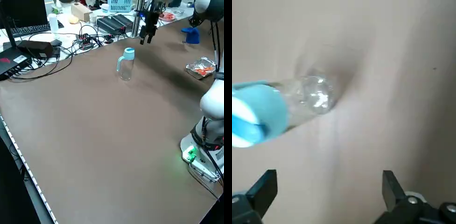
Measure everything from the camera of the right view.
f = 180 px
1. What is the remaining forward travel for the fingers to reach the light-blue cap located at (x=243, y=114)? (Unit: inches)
0.9 in
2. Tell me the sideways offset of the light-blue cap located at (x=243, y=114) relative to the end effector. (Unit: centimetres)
left by 8.6 cm
